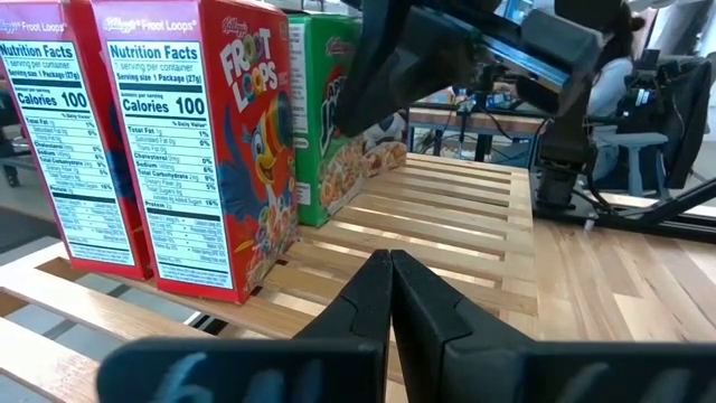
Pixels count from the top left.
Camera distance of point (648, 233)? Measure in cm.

59.5 cm

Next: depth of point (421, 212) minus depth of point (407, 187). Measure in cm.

-4.2 cm

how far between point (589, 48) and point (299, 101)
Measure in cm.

13.4 cm

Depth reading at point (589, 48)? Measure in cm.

15.1 cm

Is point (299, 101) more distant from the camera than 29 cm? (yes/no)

no

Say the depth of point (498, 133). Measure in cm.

159.9 cm

